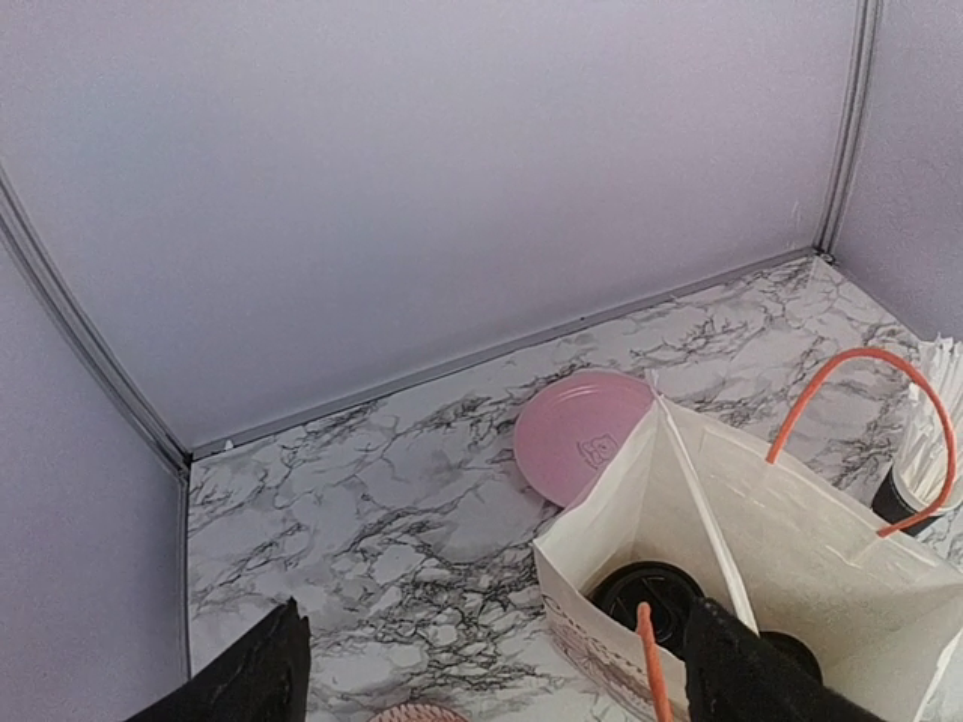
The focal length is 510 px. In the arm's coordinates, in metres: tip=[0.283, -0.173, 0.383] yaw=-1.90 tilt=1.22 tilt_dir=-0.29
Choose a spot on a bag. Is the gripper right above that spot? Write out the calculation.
Bag: pixel (870, 600)
Where the gripper would land: below the picture
Gap right in the picture: about 0.206 m
Gap up in the picture: about 0.031 m
Picture right, in the arm's axes = (cos(yaw), sin(yaw)) = (cos(-1.90), sin(-1.90)) = (-0.323, -0.946)
Picture up, in the arm's axes = (-sin(yaw), cos(yaw)) = (0.946, -0.323)
Move = gap right * picture right + gap up * picture up = 0.206 * (-0.323, -0.946) + 0.031 * (0.946, -0.323) = (-0.037, -0.205) m
Target = tip + move = (0.283, -0.173) + (-0.037, -0.205) = (0.246, -0.378) m
Length of the move = sqrt((-0.037)^2 + (-0.205)^2) = 0.208 m
Lined up (within 0.02 m)? 0.208 >= 0.02, so no
